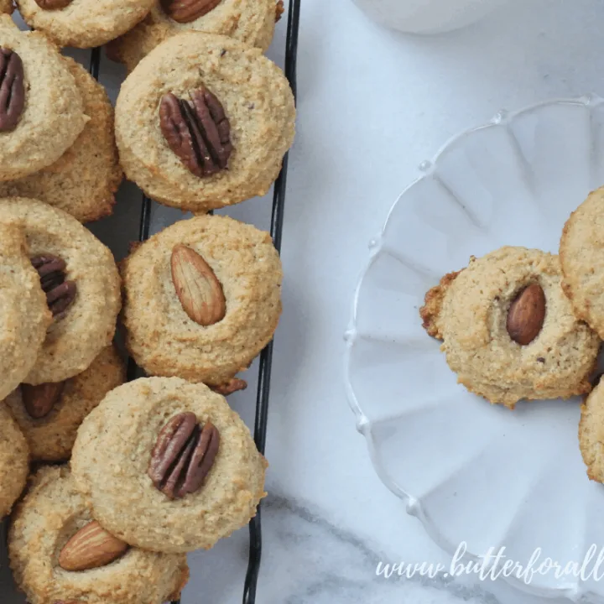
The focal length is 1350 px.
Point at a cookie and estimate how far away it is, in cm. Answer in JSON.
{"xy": [169, 465], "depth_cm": 36.6}
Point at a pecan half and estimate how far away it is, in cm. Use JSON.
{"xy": [197, 131], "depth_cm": 38.1}
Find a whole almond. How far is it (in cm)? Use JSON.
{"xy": [197, 287], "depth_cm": 37.9}
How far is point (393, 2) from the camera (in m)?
0.405
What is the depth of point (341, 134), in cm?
42.4
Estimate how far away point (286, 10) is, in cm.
42.2
